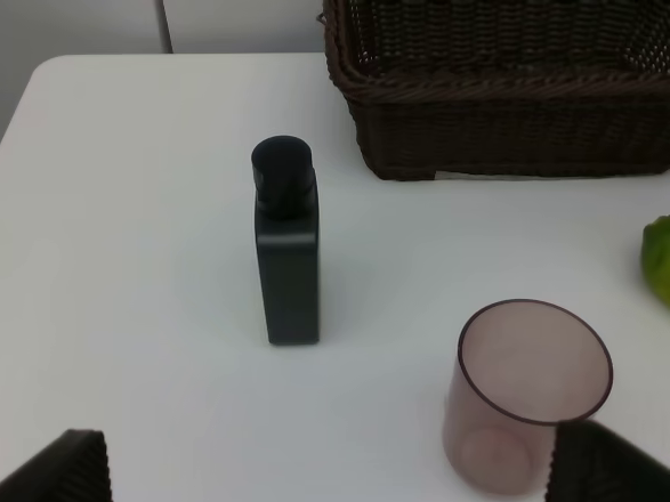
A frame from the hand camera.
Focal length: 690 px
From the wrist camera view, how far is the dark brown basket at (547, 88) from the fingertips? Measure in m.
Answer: Close to 0.381 meters.
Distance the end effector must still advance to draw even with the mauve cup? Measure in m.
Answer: That'd be 0.203 meters.
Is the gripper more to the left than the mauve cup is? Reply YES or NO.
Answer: YES.
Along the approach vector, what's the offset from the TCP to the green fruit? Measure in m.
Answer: Looks like 0.307 meters.
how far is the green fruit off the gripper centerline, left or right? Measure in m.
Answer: Roughly 0.214 meters to the right for the green fruit.
